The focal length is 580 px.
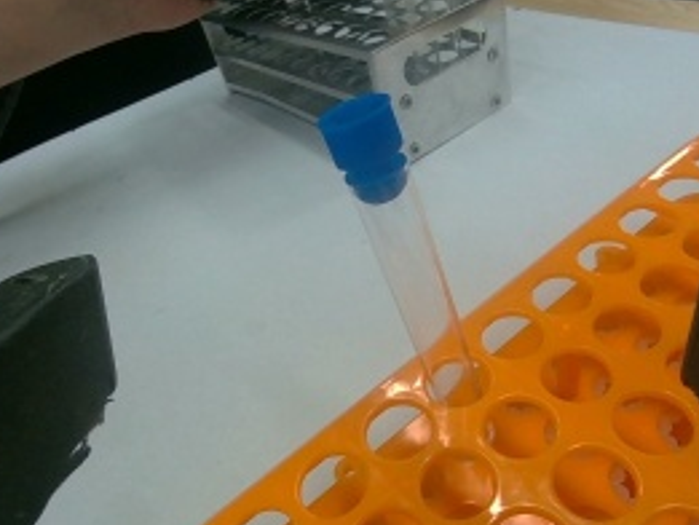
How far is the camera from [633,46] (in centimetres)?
40.3

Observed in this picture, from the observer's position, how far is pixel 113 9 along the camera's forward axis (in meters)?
0.38

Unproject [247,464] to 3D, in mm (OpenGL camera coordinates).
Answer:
(-39, -77, -219)

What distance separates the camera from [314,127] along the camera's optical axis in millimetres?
427

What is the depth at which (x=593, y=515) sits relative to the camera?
0.432ft

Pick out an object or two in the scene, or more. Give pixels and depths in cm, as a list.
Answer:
- orange rack (617, 411): 14.6 cm

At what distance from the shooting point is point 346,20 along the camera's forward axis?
0.36 m

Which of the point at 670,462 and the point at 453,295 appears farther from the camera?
the point at 453,295

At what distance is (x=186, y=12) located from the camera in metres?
0.41

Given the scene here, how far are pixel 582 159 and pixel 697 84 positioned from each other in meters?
0.10

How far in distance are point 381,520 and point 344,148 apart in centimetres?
9.0

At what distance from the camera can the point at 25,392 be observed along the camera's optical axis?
0.07m

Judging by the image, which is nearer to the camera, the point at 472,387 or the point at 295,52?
the point at 472,387

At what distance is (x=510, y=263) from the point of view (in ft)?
0.88

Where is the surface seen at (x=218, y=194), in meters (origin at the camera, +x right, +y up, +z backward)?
(-0.087, 0.045, -0.389)

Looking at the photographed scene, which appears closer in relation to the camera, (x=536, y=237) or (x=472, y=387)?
(x=472, y=387)

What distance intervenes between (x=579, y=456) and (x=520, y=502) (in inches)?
0.79

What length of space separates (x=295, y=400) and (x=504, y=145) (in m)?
0.20
